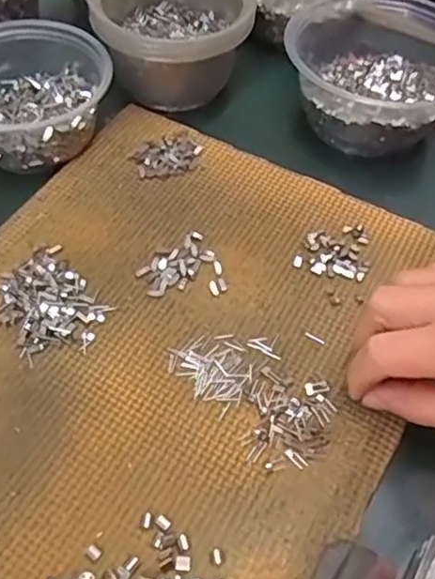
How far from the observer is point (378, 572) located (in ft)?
0.906

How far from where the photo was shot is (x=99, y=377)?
328 millimetres

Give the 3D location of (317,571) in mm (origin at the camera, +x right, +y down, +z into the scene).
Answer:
(45, 127, 277)

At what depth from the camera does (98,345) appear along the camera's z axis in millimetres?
338

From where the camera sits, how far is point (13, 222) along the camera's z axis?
0.388 metres

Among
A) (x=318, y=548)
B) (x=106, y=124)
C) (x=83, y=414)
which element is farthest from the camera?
(x=106, y=124)

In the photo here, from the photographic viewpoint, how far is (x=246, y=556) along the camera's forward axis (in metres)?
0.280

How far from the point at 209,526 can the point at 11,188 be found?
25.9 cm

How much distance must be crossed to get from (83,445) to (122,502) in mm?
35

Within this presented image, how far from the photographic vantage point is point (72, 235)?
384 millimetres

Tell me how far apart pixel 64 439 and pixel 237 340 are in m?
0.106

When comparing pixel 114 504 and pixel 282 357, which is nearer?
pixel 114 504

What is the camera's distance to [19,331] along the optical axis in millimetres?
339

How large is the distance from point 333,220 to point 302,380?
0.118 m

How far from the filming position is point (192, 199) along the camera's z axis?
405 millimetres

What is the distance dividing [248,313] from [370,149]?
6.51 inches

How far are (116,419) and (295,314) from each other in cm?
11.8

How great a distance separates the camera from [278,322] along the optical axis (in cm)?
35.4

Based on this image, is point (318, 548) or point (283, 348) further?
point (283, 348)

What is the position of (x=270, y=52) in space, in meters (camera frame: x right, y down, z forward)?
(0.042, -0.190, 0.500)

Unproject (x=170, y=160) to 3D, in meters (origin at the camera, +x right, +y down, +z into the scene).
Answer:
(-0.032, -0.087, 0.419)

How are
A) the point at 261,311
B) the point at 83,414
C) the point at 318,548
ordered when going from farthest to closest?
the point at 261,311 → the point at 83,414 → the point at 318,548
